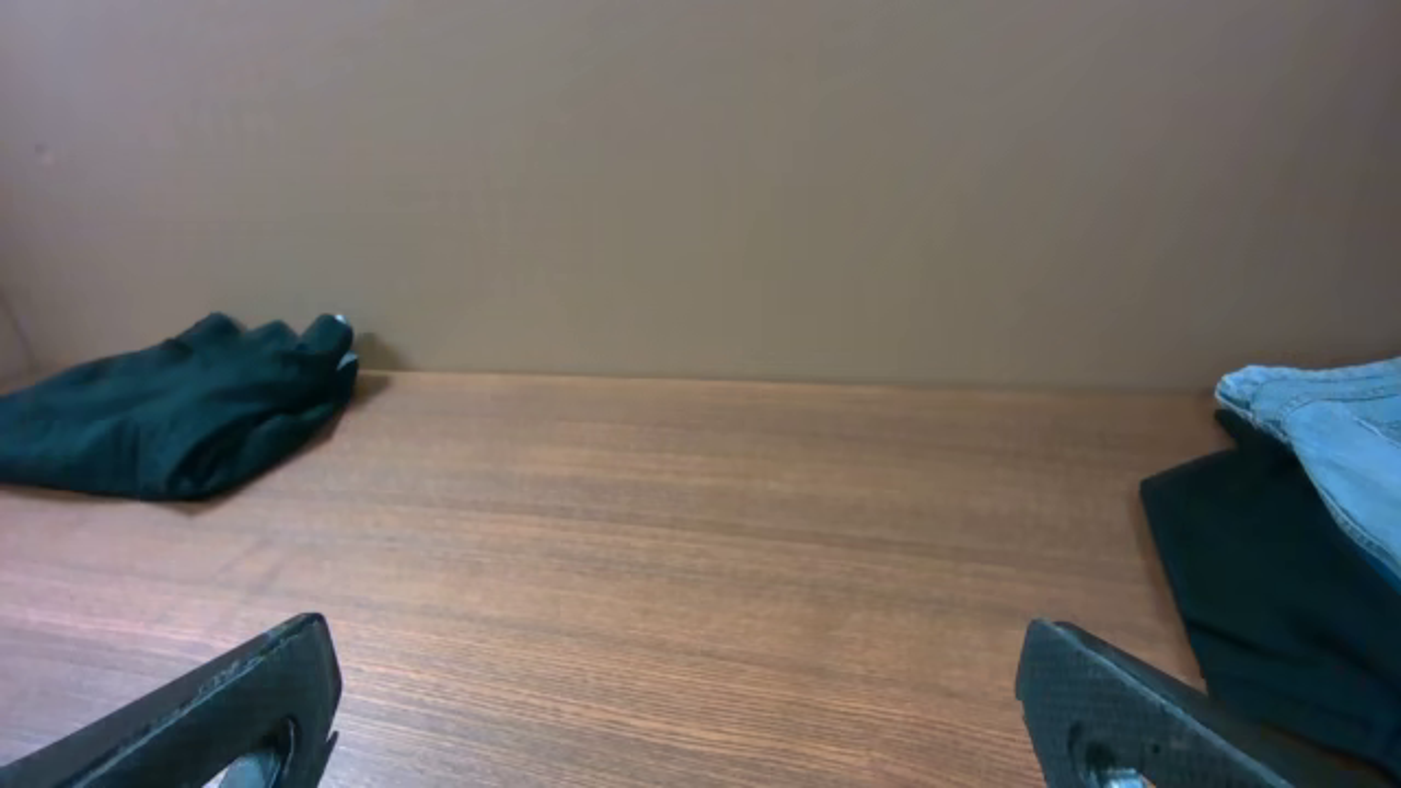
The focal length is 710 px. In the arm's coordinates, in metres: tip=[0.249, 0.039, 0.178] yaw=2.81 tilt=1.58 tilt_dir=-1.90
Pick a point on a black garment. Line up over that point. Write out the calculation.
Black garment: at (1286, 603)
Going straight down, the gripper lands: below the image
Gap right in the image ~ 0.264 m
Gap up in the image ~ 0.190 m
Image right, in the arm's axes = (cos(yaw), sin(yaw)) = (cos(2.81), sin(2.81)) = (-0.946, 0.326)
Image up, in the arm's axes = (-sin(yaw), cos(yaw)) = (-0.326, -0.946)
Move = gap right * image right + gap up * image up = 0.264 * (-0.946, 0.326) + 0.190 * (-0.326, -0.946) = (-0.312, -0.094) m
Goal = tip + move = (0.249, 0.039) + (-0.312, -0.094) = (-0.063, -0.055) m
Distance to move = sqrt((-0.312)**2 + (-0.094)**2) = 0.326 m
Lined up before moving (within 0.02 m)? 0.326 >= 0.02, so no
